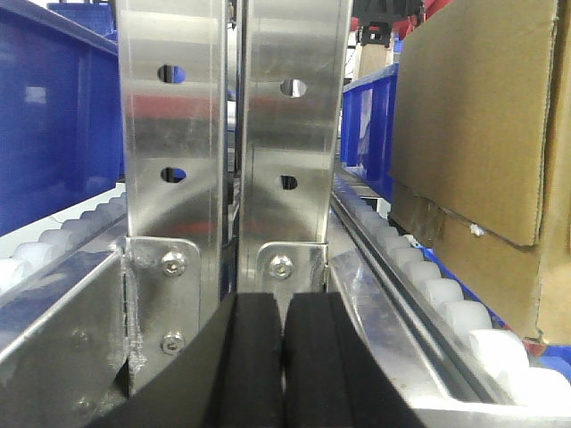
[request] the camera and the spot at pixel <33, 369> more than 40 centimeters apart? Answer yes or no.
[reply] No.
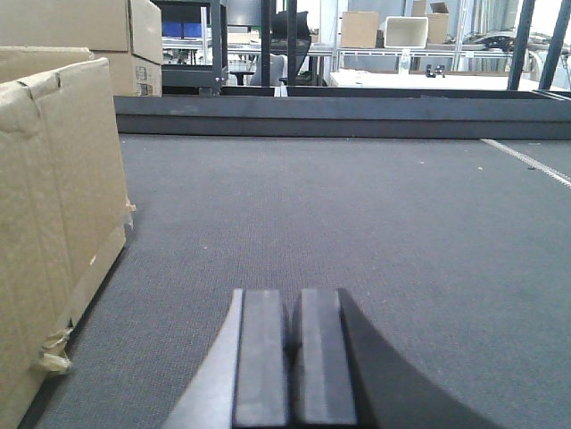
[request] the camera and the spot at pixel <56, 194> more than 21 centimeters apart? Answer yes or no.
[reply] Yes.
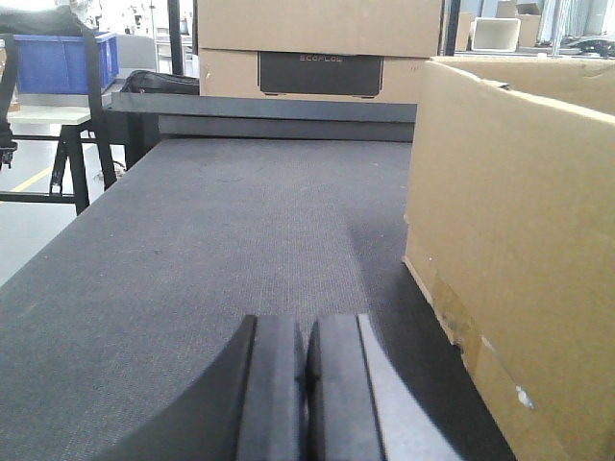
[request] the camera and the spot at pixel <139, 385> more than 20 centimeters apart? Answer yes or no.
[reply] Yes.
